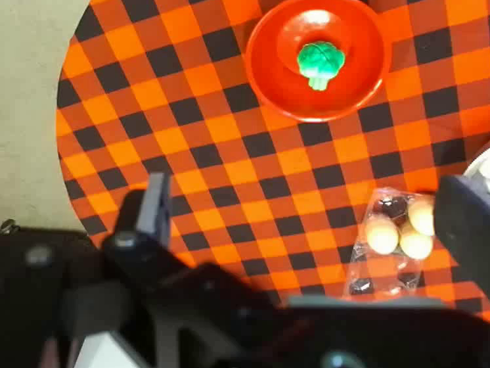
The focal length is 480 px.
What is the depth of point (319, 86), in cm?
59.8
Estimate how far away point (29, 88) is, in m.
1.57
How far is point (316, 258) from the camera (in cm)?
82.4
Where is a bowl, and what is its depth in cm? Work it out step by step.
Location: (364, 67)
Endpoints: (247, 74), (384, 41)
Apparent size = √((384 − 247)² + (74 − 41)²) = 141 px
Physical size ≈ 16.0 cm
Distance = focal length × physical size ÷ apparent size = 480 × 16.0 ÷ 141 = 54.5 cm
